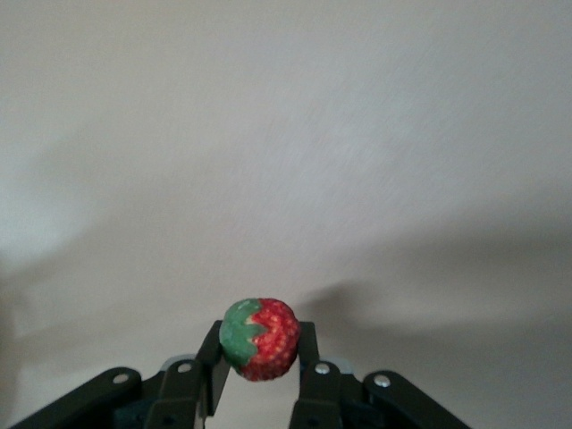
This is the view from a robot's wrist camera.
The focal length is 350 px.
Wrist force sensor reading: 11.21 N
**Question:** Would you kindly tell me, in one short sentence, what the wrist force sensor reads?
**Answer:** The wrist force sensor reads 11.21 N.

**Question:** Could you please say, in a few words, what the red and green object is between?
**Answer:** The two black gripper fingers.

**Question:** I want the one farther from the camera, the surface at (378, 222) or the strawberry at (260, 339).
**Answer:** The surface at (378, 222).

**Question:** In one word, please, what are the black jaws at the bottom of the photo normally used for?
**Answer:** Gripping

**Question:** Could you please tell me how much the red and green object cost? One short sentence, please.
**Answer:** I can't tell its price from the photo.

